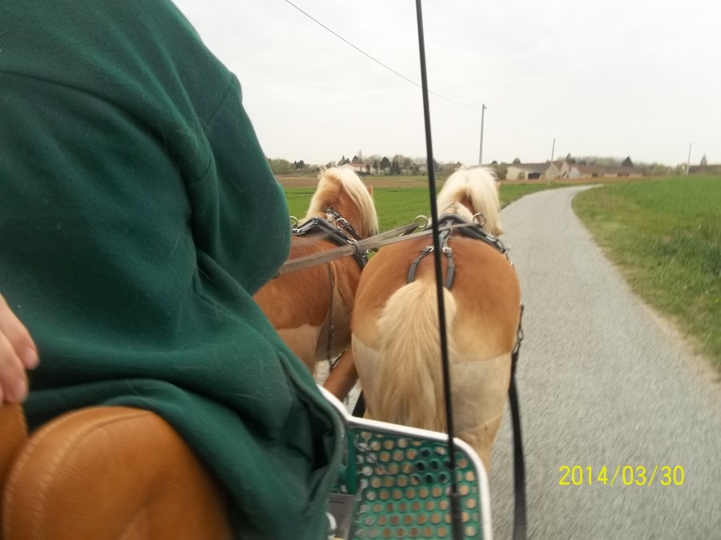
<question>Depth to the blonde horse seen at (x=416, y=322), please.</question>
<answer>2.84m</answer>
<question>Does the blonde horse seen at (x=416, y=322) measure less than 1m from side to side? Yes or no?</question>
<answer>yes</answer>
